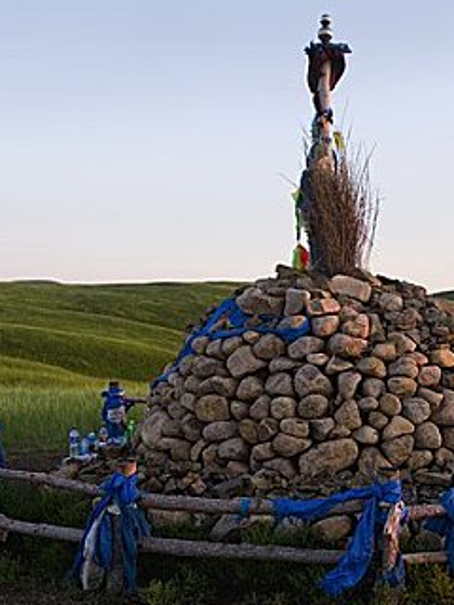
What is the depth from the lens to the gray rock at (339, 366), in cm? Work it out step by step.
Edges: (324, 369), (353, 364)
Physical span parallel to the image plane: about 28.6 cm
Apparent span = sqrt((353 - 324)^2 + (369 - 364)^2) = 29 px
Focal length: about 850 px
Distance = focal length * physical span / apparent span = 850 * 28.6 / 29 = 838.3 cm
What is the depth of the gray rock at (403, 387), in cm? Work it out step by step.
Edges: (387, 386), (417, 386)
Physical span parallel to the image plane: about 29.5 cm
Apparent span = 417 - 387 = 30 px
Distance = focal length * physical span / apparent span = 850 * 29.5 / 30 = 835.8 cm
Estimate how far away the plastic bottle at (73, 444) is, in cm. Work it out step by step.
Edges: (73, 427), (73, 458)
Physical span parallel to the image plane: about 38.4 cm
Apparent span = 458 - 427 = 31 px
Distance = focal length * physical span / apparent span = 850 * 38.4 / 31 = 1052.9 cm
